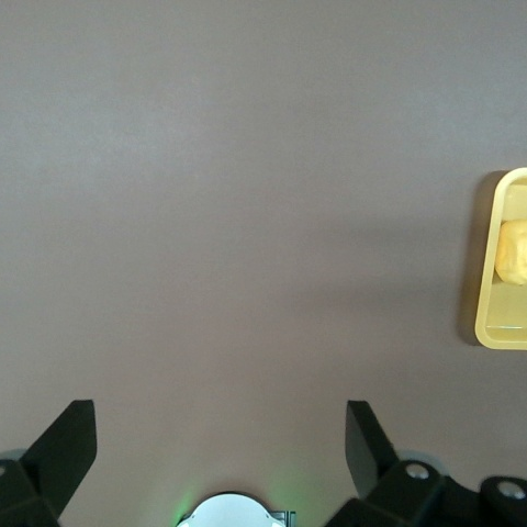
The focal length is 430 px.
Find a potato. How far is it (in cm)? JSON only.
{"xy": [522, 251], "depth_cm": 57.1}
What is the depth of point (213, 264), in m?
0.634
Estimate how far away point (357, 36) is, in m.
0.561
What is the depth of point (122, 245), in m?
0.632
